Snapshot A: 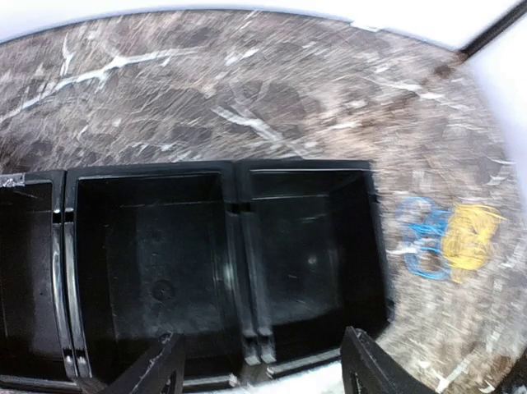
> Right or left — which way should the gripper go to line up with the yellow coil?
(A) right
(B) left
(A) right
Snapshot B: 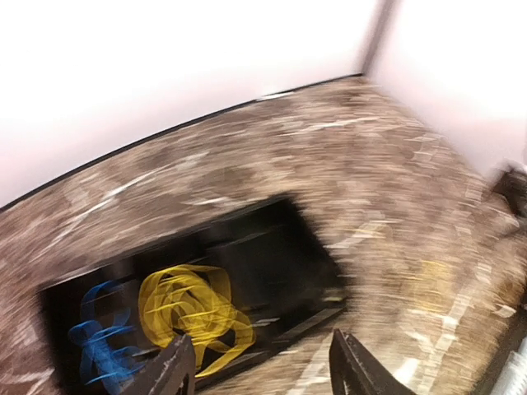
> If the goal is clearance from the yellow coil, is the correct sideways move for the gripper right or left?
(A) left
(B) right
(B) right
